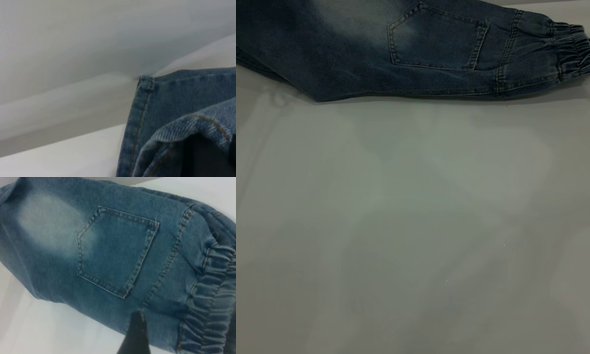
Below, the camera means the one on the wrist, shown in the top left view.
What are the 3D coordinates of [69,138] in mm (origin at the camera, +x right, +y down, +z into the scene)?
(-64, 60, 285)

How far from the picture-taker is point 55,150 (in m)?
0.280

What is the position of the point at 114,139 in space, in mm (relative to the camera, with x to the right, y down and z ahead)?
(-7, 60, 277)

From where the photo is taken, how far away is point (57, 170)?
10.54 inches

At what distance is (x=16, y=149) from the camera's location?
28.7 cm

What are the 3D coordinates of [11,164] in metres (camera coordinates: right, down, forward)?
(-0.133, 0.090, 0.278)

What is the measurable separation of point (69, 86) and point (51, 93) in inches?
0.96

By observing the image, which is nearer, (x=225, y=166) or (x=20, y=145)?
(x=225, y=166)

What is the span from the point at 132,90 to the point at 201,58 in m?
0.102

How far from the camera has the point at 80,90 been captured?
29.6 cm

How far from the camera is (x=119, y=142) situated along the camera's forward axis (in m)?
0.274

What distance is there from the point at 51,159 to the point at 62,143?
22 millimetres

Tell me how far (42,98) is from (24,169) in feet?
0.292

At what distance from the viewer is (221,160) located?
9.0 cm

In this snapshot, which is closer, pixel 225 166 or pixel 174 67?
pixel 225 166

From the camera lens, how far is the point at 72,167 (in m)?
0.267

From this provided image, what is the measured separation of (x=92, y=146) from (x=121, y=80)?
9.4cm

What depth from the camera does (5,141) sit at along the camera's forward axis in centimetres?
29.5

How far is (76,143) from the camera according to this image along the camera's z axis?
11.05 inches
